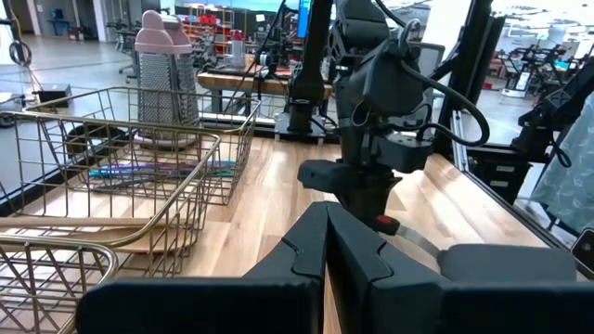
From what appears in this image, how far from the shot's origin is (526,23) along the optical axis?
12.269 ft

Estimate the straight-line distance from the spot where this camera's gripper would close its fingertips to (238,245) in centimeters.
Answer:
29.3

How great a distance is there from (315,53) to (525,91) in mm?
4508

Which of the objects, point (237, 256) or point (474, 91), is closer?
point (237, 256)

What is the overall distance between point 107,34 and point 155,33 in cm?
579.2

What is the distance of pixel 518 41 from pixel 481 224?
14.885 ft

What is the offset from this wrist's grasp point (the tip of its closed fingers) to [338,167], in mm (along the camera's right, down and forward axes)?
(35, -22, 239)

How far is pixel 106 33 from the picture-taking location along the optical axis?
199.13 inches

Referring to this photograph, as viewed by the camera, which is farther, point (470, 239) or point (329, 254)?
point (470, 239)

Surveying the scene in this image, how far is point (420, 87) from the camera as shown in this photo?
30.7 centimetres

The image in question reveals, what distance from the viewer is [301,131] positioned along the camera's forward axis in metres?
0.787

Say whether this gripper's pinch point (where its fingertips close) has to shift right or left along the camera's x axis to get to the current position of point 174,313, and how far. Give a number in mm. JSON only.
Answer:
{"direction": "left", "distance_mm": 25}

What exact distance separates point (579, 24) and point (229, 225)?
4.995 meters

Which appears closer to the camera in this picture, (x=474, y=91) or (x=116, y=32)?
(x=474, y=91)

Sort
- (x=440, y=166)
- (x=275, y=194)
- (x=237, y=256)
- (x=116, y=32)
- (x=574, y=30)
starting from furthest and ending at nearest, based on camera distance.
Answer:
(x=116, y=32), (x=574, y=30), (x=440, y=166), (x=275, y=194), (x=237, y=256)

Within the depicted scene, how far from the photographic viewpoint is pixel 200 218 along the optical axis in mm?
417

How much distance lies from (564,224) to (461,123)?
42.6 centimetres

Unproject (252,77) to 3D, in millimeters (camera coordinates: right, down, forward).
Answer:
(-373, -744, 2409)

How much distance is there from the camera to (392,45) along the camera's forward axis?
11.56 inches

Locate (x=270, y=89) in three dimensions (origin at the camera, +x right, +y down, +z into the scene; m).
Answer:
(-0.215, -0.602, 2.244)

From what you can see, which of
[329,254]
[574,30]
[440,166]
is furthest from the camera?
[574,30]

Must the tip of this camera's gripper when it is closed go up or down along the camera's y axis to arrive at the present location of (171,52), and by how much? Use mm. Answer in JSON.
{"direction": "up", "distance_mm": 250}

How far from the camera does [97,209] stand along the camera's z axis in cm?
42.6

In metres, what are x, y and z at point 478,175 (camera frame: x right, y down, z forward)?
(0.513, 0.016, 0.855)

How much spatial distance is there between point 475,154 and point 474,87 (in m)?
0.183

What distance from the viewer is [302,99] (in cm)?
74.1

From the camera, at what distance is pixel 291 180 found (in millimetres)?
571
